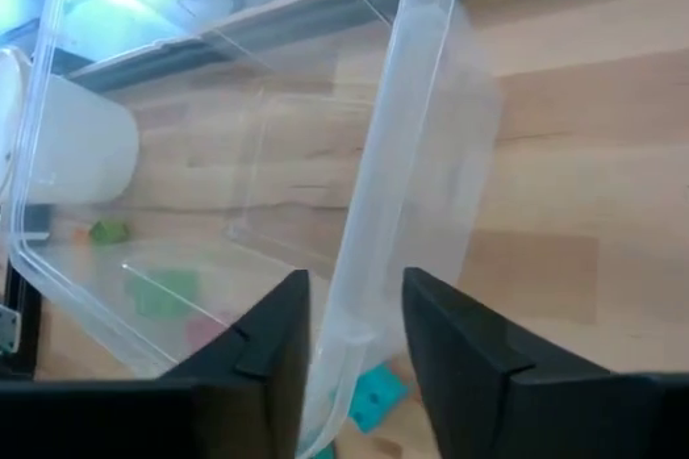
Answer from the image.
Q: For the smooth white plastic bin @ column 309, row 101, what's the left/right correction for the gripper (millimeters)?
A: Probably 21 mm left.
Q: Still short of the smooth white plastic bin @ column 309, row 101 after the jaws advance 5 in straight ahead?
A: yes
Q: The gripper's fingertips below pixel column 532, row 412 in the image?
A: No.
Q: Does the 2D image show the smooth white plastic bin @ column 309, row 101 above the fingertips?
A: Yes.
